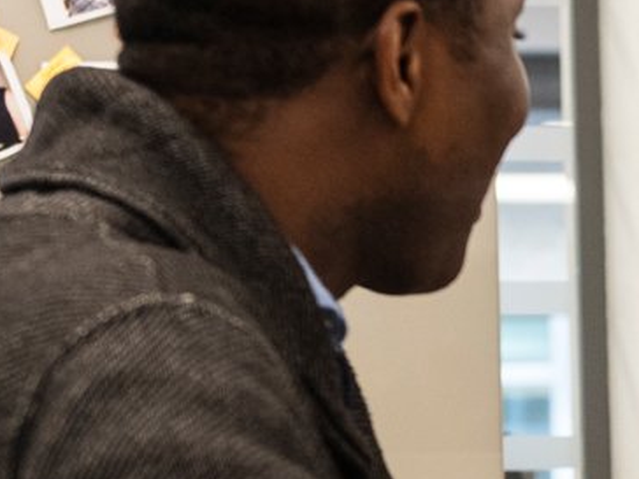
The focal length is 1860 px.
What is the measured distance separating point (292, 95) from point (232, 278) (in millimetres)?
129

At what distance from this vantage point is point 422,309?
2675mm

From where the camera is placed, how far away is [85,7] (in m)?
2.65

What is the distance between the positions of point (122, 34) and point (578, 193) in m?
1.79

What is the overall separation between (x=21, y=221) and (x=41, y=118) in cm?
12

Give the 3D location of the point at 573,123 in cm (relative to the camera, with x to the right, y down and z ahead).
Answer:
(38, -18, 280)

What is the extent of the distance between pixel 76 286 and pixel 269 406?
0.35 feet

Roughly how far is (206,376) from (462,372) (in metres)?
1.90

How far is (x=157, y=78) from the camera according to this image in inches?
40.8

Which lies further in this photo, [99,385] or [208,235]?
[208,235]

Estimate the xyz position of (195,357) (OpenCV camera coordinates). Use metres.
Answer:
(-0.05, 0.05, 0.81)

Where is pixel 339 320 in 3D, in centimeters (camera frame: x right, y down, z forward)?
(1, 5, 107)

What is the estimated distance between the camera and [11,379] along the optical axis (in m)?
0.84

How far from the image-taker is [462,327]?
2.68 m

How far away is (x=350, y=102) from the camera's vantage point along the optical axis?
104 centimetres

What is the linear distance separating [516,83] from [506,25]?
0.04 meters

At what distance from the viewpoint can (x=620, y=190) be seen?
9.04ft

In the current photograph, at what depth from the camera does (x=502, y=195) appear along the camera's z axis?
2779 millimetres

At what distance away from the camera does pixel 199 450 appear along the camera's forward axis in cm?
77
